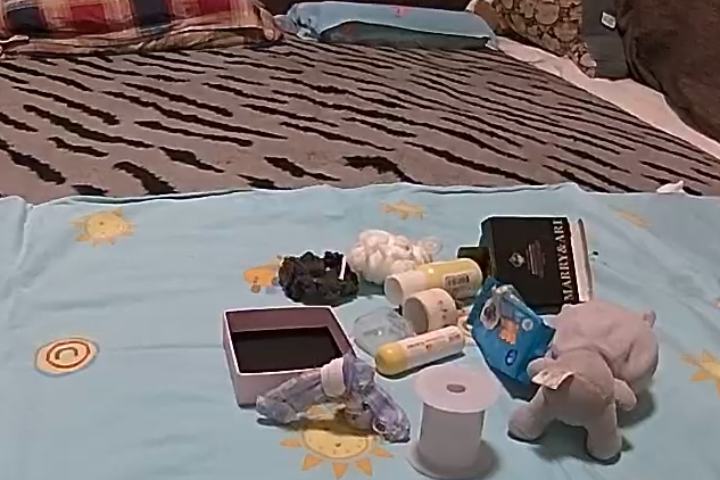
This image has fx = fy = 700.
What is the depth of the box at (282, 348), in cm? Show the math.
Physical size ≈ 7.8 cm
Edges: (228, 360), (346, 335)
Apparent size = sqrt((346 - 228)^2 + (360 - 335)^2) = 121 px
Distance from the camera = focal length * physical size / apparent size = 700 * 7.8 / 121 = 45.1 cm
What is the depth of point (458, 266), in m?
0.52
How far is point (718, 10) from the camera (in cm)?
114.2
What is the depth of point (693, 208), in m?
0.77
